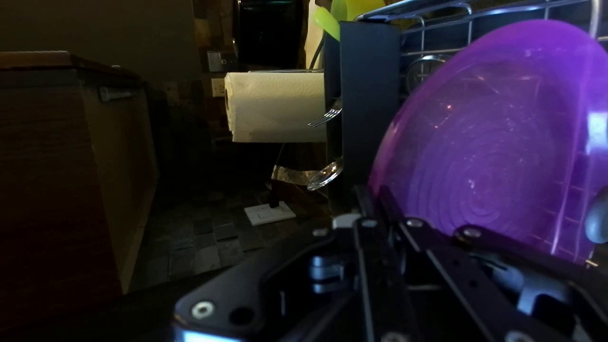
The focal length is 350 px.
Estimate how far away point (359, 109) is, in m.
0.506
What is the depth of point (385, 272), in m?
0.092
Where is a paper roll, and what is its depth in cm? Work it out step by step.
Position in the image: (275, 100)
Opposite edges: (275, 72), (275, 142)
Apparent size = 142 - 72 = 70 px
Actual size: about 13.5 cm
Depth = focal length * actual size / apparent size = 350 * 13.5 / 70 = 67.5 cm
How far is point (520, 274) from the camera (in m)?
0.104
